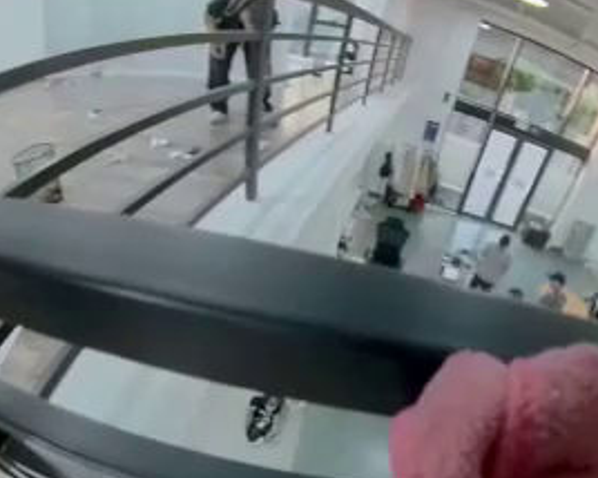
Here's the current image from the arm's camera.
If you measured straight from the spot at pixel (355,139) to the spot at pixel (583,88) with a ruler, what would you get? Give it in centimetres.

They're about 687.9 centimetres apart.

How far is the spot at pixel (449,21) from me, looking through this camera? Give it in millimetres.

The camera is 5847 millimetres from the spot at pixel (449,21).

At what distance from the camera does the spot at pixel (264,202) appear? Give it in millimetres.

Estimated at 1473 millimetres.

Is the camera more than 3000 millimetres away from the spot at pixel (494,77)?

Yes

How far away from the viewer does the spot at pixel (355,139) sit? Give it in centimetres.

The spot at pixel (355,139) sits about 204.6 centimetres away.

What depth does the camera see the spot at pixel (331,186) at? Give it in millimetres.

Depth: 1577 millimetres.

